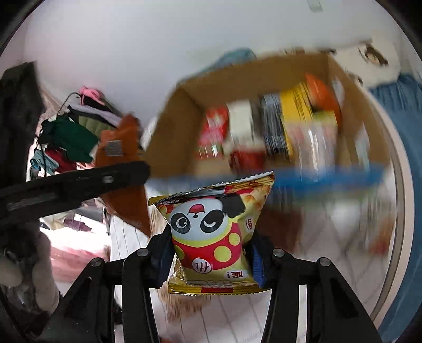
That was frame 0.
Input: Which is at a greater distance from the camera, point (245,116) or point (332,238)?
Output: point (245,116)
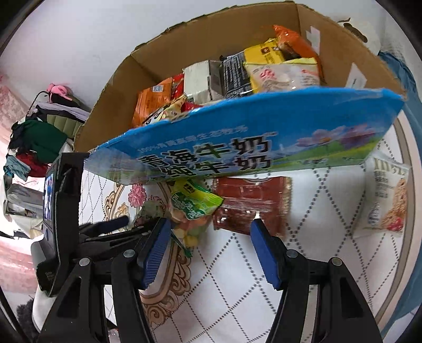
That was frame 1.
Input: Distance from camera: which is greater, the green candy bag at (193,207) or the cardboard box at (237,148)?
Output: the green candy bag
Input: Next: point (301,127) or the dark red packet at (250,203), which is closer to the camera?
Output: point (301,127)
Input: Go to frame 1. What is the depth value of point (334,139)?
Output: approx. 3.6 inches
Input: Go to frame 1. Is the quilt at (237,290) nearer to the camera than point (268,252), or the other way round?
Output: point (268,252)
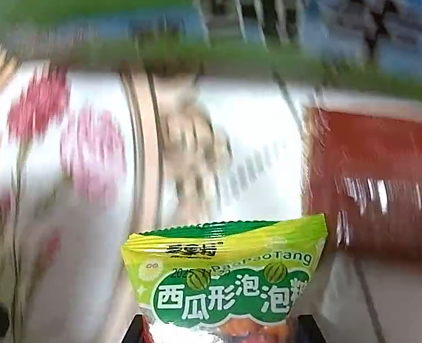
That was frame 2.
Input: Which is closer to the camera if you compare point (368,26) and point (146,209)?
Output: point (368,26)
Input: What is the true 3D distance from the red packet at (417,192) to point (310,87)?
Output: approx. 2.4 inches
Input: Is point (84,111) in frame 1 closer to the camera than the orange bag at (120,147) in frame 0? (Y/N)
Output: N
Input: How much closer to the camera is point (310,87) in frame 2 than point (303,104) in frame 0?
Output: 3.2 inches
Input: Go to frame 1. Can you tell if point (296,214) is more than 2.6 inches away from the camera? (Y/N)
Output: Y
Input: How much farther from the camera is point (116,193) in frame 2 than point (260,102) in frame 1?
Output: 2.8 inches
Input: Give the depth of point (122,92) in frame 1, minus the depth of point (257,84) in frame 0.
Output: -2.2 inches
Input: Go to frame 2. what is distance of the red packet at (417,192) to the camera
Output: approx. 4.2 inches
